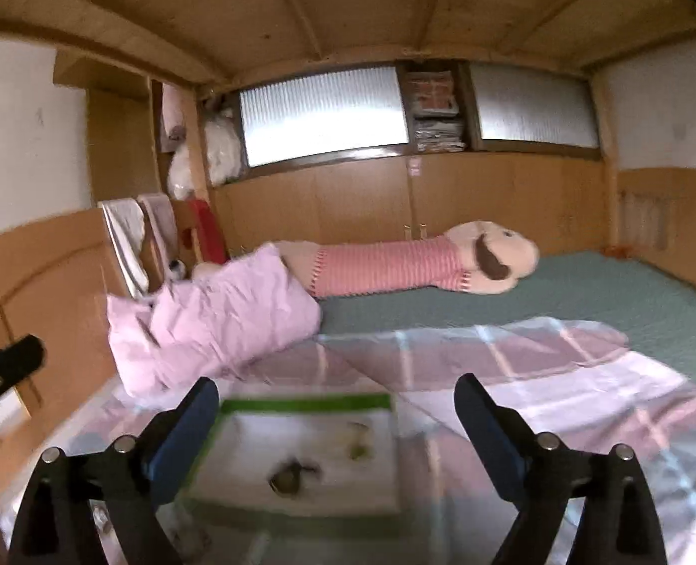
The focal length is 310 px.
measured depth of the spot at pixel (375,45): 97.3 centimeters
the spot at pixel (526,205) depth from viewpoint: 117.8 centimeters
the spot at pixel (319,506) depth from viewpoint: 31.8 centimeters
